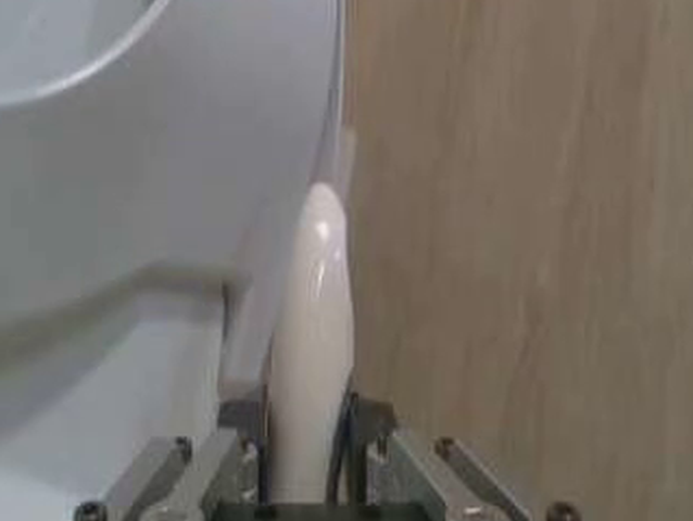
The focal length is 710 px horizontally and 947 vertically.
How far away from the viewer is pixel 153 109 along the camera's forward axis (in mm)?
282

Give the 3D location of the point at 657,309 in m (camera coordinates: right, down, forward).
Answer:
(0.223, 0.026, 0.541)

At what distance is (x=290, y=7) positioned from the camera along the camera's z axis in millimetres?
327

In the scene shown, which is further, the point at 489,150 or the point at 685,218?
the point at 489,150

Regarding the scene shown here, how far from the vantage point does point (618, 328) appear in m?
0.56

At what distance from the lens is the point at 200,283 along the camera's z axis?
336 mm

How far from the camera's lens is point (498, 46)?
64.1 centimetres

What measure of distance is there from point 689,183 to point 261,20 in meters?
0.36

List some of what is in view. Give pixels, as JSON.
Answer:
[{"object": "toilet brush", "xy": [309, 326]}]

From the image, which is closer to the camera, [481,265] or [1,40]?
[1,40]

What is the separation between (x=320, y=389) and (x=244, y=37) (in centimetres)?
15.9

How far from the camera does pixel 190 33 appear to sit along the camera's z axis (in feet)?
0.93

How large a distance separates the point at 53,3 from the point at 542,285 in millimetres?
425

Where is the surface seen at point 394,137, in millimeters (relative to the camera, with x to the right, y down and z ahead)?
(43, -92, 702)

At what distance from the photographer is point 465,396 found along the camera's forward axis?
0.63 metres

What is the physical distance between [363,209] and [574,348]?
9.23 inches

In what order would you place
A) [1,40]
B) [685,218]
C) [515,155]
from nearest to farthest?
1. [1,40]
2. [685,218]
3. [515,155]

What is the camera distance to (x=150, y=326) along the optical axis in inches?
12.79
